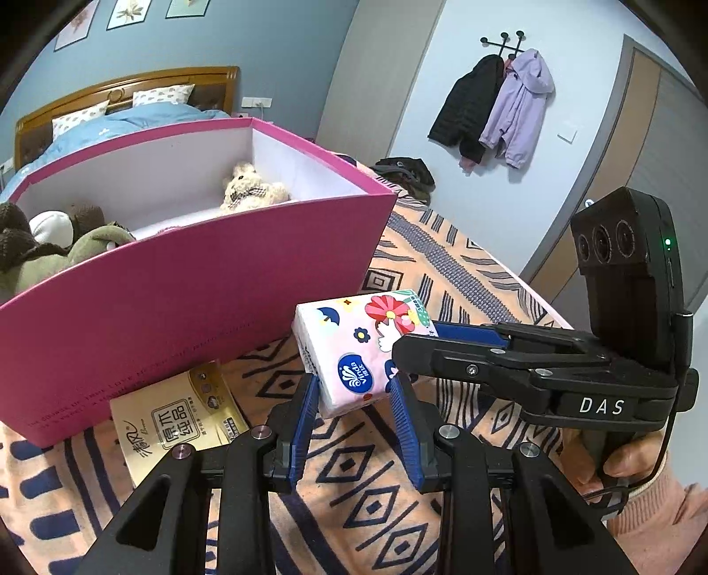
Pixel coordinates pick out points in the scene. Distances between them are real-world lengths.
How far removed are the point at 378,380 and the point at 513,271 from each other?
1.47 metres

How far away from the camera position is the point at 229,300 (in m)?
0.13

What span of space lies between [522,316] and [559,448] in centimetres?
18.6

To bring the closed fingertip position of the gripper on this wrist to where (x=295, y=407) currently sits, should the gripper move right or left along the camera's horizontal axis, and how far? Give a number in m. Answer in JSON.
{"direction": "left", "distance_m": 0.021}

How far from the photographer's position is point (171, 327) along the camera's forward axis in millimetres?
110

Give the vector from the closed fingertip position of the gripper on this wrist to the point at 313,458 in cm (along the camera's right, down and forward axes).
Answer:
(-2.4, 5.0, 1.1)

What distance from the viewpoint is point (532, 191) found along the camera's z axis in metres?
1.06

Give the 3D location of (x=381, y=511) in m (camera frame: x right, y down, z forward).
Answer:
(0.015, 0.116, 0.128)

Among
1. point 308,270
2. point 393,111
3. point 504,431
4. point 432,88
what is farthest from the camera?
point 393,111

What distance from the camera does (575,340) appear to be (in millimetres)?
120

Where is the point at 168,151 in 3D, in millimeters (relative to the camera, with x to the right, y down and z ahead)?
(-205, -177, 207)

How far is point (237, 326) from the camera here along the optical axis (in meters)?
0.15

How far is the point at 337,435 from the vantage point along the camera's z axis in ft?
0.51

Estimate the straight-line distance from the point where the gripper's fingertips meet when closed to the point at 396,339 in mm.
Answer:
30

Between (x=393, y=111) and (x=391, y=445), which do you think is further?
(x=393, y=111)

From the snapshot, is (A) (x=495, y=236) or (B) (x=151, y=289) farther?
(A) (x=495, y=236)

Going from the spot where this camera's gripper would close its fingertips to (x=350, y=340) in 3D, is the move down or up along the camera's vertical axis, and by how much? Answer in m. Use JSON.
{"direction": "up", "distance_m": 0.022}

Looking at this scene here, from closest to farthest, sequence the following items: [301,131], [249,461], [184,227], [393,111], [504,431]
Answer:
1. [249,461]
2. [184,227]
3. [504,431]
4. [393,111]
5. [301,131]

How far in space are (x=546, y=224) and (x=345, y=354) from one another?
1.41 meters

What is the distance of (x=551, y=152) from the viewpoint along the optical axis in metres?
0.89

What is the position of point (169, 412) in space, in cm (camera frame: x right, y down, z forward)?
(-9.5, 5.1, 10.9)

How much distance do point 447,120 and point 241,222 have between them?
1585mm

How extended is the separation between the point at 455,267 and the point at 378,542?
1.038ft

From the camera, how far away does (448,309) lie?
27.4cm

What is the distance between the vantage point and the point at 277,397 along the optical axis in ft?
0.53

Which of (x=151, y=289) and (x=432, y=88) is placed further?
(x=432, y=88)

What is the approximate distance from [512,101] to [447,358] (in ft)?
4.73
